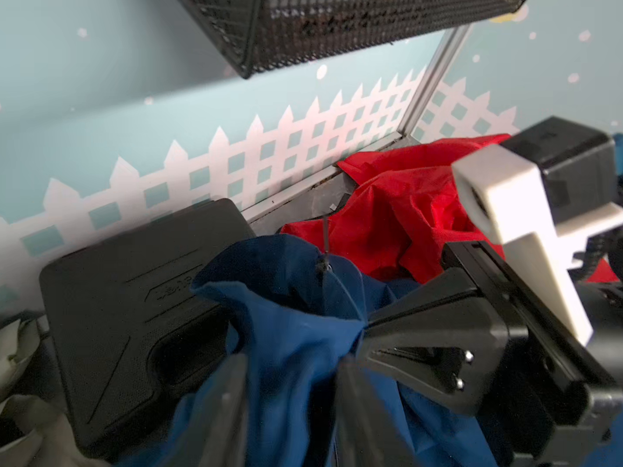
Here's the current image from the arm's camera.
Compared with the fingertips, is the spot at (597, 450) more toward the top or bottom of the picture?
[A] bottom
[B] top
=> [A] bottom
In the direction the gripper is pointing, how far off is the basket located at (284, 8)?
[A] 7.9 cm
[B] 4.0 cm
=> [A] 7.9 cm
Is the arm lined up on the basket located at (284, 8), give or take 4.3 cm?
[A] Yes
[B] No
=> [B] No
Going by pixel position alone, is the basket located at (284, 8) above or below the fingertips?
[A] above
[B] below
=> [A] above
